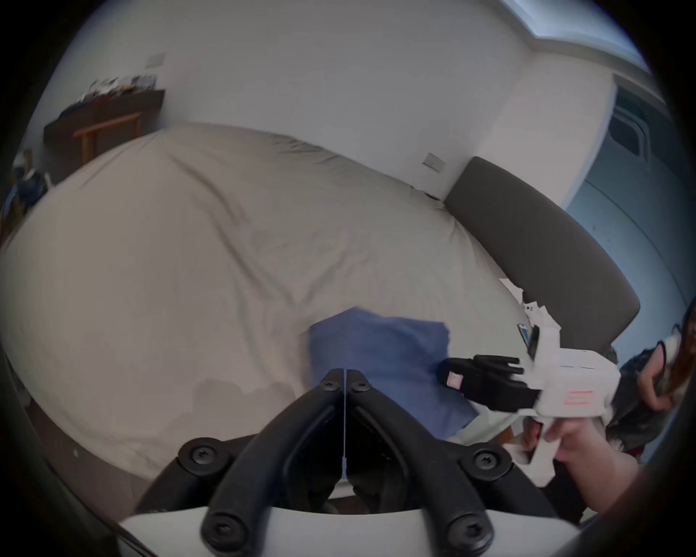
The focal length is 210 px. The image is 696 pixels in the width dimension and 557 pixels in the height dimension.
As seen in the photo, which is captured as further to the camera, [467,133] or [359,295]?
[467,133]

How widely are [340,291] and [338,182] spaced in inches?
22.24

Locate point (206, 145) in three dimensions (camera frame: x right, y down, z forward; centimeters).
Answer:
(-56.3, -53.1, 57.6)

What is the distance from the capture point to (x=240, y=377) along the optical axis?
0.18 metres

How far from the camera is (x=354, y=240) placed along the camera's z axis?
46.7cm

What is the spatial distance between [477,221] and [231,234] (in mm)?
1389

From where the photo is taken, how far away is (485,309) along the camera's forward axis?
0.54 m

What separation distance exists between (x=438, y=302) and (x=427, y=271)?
109 mm

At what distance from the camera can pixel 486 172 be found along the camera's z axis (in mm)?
1103

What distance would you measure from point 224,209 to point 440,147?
150.9cm

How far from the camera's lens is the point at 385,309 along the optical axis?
0.35 metres

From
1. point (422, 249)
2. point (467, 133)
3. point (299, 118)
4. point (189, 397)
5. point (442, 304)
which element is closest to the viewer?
point (189, 397)

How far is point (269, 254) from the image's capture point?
32.4cm

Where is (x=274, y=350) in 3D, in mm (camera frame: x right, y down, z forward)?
(-85, 82, 220)

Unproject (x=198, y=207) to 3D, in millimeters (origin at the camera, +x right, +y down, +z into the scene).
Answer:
(-300, -144, 326)

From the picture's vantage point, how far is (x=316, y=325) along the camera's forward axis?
262 mm

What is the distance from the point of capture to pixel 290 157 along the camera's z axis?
76.8cm

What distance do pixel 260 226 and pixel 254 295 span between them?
16.7cm

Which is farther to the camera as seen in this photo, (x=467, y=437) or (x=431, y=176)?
(x=431, y=176)

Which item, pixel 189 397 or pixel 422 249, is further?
pixel 422 249

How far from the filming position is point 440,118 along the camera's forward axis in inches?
41.45

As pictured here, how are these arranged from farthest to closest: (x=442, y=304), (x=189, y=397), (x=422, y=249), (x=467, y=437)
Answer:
(x=422, y=249) → (x=442, y=304) → (x=467, y=437) → (x=189, y=397)

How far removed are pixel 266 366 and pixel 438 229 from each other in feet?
2.94
